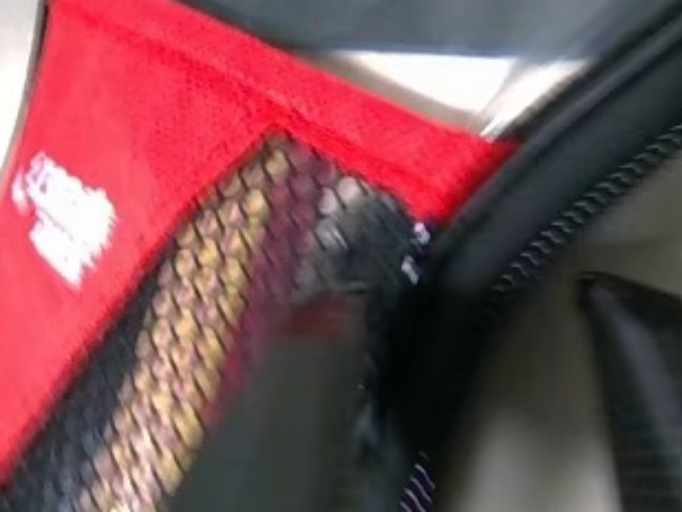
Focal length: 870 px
Can you tell me which is farther away, the spot at (133,12) or the spot at (473,201)? -> The spot at (133,12)
How far is the spot at (502,100) to the spot at (510,5) (centimeters)? -> ~1.3 centimeters
Along the viewing direction, how far away is the spot at (636,126) (centimeters)? -> ~9.3 centimeters
What's the length of the vector from the spot at (563,144) to the spot at (473,201) (centimeters)? -> ~1.1 centimeters
Not the pixel distance, the real one: how far is the spot at (133,12) from the spot at (25,491) (centimeters)? -> ~8.0 centimeters
Guess how far the spot at (563,144) is from the lens. Measure in centimeters. -> ~8.9 centimeters
Which is at a greater distance from the camera, the spot at (25,491) or the spot at (502,100)? -> The spot at (25,491)
